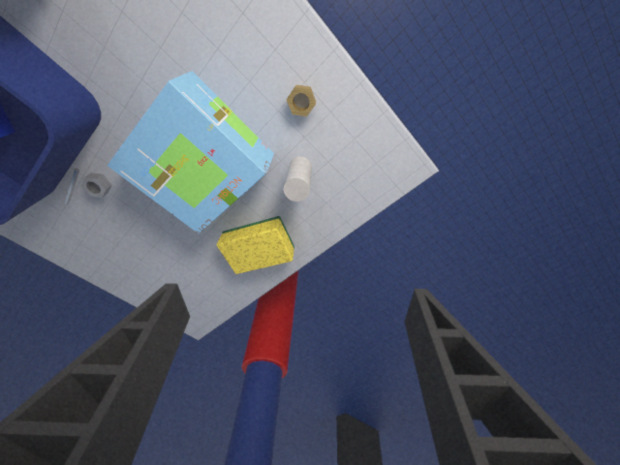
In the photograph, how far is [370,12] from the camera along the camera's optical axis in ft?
2.495

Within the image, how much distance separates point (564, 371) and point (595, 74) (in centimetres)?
161.6

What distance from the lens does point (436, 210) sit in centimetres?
109.6

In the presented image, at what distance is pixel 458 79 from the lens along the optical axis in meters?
0.842

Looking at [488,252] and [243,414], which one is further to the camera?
[488,252]

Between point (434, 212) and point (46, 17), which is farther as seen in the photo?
point (434, 212)

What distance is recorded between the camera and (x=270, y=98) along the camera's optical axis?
307mm

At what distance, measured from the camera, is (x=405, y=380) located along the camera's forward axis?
1803mm

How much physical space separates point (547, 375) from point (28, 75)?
2357mm

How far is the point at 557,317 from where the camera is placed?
140.7cm

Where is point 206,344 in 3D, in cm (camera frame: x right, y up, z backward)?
(-58.0, -62.9, -167.6)

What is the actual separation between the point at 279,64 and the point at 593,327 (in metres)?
1.917

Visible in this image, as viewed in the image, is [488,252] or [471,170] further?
[488,252]

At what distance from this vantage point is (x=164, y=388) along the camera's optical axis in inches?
79.23

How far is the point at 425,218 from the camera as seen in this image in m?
1.118

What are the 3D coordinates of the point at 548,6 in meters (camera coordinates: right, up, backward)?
(0.591, 0.560, -0.737)

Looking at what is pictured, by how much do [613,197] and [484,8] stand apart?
2.647 ft
